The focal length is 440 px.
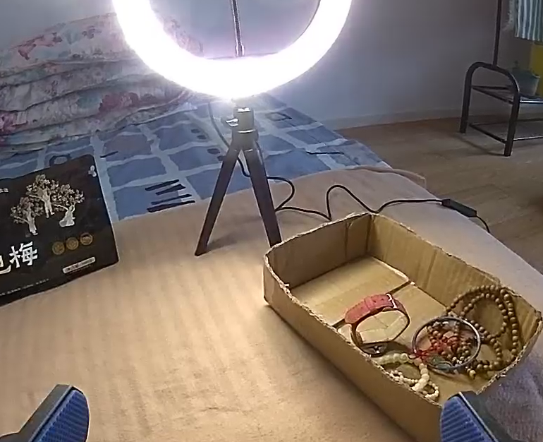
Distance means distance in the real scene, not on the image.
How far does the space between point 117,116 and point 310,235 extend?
34.50 inches

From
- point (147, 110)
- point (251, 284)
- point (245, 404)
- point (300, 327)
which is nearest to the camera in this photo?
point (245, 404)

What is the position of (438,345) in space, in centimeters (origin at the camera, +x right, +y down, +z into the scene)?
(16.6, 11.9, 39.3)

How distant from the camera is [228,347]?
426mm

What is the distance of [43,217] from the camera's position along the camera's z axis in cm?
49.8

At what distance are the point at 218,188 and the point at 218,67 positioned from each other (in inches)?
6.20

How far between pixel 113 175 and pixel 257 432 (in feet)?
2.22

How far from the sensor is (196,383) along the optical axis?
38.5 cm

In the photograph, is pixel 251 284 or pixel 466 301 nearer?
pixel 466 301

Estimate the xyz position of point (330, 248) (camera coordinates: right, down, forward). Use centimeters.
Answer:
(7.0, 3.2, 51.4)

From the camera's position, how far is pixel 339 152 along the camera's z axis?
0.91 m

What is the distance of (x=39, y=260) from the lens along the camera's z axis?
0.50m

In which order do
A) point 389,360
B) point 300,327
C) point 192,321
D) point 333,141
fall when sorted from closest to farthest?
1. point 389,360
2. point 300,327
3. point 192,321
4. point 333,141

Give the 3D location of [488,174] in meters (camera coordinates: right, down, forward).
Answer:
(0.855, -0.200, 1.567)

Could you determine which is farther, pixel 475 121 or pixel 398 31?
pixel 475 121

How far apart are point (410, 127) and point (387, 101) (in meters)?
0.17

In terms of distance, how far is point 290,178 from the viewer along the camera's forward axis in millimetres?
788

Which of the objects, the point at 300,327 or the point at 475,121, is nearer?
the point at 300,327

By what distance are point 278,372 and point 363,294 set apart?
0.463 feet

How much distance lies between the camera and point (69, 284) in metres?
0.53

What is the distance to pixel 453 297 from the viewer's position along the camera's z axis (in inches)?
17.59

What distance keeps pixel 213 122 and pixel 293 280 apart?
2.440 feet

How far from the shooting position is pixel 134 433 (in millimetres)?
333
